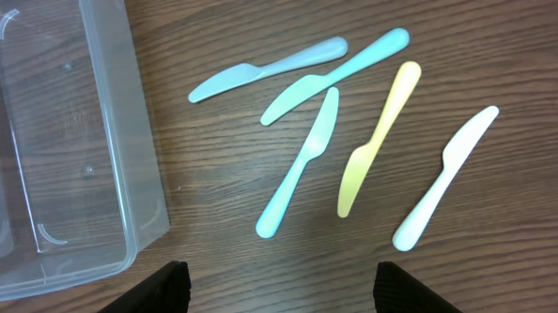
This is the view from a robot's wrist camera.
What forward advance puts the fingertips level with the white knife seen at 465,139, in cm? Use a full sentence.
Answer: Looking down the gripper's axis, the fingertips are behind the white knife seen at 465,139 by 22.0 centimeters.
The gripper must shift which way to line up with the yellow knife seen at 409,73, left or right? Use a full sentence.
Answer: To reach the yellow knife seen at 409,73, the hand has to go right.
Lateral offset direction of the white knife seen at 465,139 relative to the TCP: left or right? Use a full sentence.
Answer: In this image, the white knife seen at 465,139 sits on the gripper's right.
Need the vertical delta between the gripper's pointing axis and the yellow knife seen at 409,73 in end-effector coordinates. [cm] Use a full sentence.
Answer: To line the gripper up with the yellow knife seen at 409,73 in its own frame, it must move 3.0 centimeters up.
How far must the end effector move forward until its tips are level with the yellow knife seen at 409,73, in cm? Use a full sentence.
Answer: The gripper's remaining advance to be level with the yellow knife seen at 409,73 is 24.8 centimeters.
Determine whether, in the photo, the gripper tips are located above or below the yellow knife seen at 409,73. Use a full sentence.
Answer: In the photo, the gripper tips are below the yellow knife seen at 409,73.
